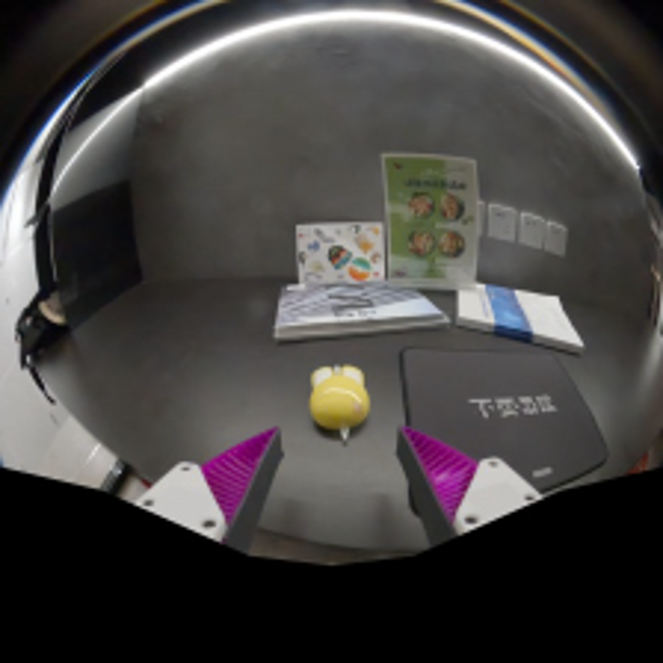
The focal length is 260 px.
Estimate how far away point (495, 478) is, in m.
0.075
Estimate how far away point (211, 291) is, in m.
0.637
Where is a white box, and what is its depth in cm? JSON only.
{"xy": [522, 315], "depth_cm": 42.7}
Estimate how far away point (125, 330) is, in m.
0.460
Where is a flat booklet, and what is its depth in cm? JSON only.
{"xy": [356, 309], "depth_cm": 48.0}
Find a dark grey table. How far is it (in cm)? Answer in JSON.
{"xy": [208, 371], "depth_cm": 34.1}
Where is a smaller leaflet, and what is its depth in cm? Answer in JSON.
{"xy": [338, 253], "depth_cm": 61.1}
